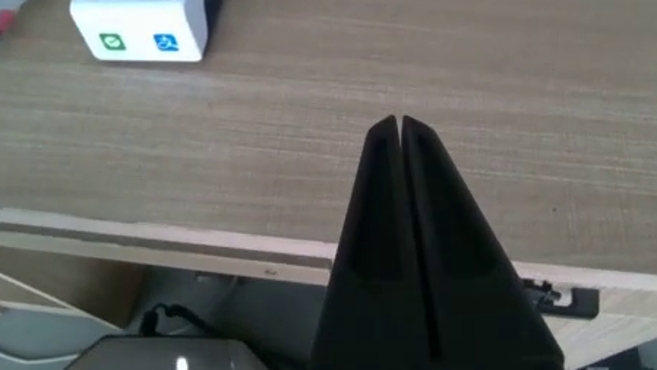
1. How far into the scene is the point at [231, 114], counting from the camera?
38.0 cm
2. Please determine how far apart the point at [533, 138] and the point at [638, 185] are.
8.1 cm
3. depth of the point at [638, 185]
33.5 cm
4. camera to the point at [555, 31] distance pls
41.5 cm
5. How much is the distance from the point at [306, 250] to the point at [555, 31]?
29.8 cm
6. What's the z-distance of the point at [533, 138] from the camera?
36.3 cm
